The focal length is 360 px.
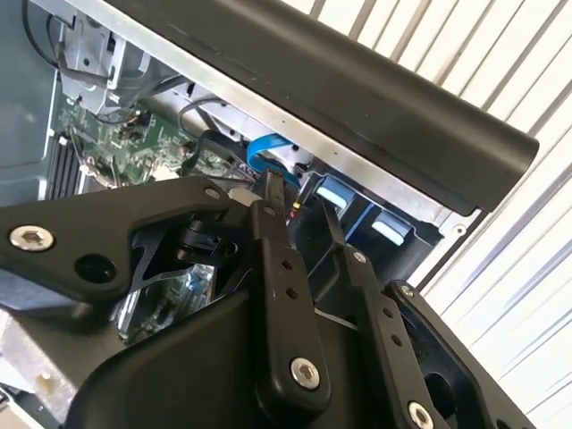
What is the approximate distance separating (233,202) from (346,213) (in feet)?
0.367

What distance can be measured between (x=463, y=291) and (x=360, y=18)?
10.23 inches

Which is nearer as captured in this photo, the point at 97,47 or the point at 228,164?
the point at 97,47

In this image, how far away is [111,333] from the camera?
2.74 inches

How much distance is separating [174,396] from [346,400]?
3.4 centimetres

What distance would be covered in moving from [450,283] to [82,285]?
1.102 feet

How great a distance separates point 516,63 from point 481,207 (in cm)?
18.8

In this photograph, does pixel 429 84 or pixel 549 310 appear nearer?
pixel 429 84

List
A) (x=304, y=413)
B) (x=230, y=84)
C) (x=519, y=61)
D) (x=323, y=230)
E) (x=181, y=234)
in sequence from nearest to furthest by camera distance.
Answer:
1. (x=304, y=413)
2. (x=181, y=234)
3. (x=323, y=230)
4. (x=230, y=84)
5. (x=519, y=61)

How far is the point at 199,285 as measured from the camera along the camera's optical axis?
1.355 ft

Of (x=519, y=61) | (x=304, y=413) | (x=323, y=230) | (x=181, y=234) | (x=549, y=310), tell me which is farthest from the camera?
(x=549, y=310)

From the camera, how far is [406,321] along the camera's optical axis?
109mm

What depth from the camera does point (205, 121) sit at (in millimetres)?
355

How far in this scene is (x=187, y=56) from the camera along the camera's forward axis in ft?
0.556

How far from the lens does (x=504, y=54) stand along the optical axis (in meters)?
0.261

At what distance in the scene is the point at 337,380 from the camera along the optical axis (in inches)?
2.93

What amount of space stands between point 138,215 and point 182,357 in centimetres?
3.8

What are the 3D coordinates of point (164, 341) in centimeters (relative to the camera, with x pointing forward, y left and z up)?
(6.6, 2.2, -2.4)

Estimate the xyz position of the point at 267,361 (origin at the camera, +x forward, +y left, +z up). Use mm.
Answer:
(65, 3, -27)

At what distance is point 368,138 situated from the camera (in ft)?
0.483

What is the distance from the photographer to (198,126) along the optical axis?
0.364 meters

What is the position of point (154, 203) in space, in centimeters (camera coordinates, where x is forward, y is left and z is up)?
(9.4, 3.5, 0.3)

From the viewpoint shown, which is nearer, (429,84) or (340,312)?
(340,312)
